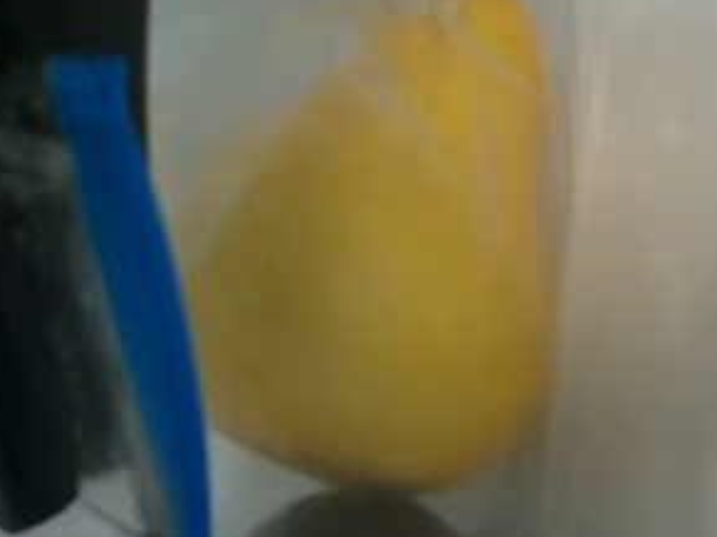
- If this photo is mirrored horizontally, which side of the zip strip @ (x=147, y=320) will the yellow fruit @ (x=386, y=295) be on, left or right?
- left
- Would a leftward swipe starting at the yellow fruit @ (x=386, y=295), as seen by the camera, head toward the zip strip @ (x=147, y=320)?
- yes
